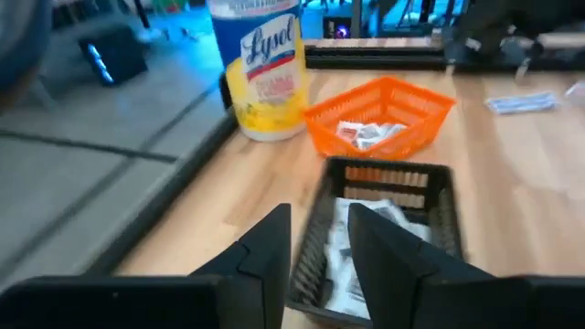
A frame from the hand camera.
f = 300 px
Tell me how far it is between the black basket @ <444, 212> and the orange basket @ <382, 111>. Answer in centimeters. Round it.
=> 23
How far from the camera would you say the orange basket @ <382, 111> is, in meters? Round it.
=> 0.44
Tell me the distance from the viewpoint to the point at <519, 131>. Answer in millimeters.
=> 380
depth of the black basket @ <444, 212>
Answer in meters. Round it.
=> 0.24
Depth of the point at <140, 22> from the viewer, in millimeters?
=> 4448
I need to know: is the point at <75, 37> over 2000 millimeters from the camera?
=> yes
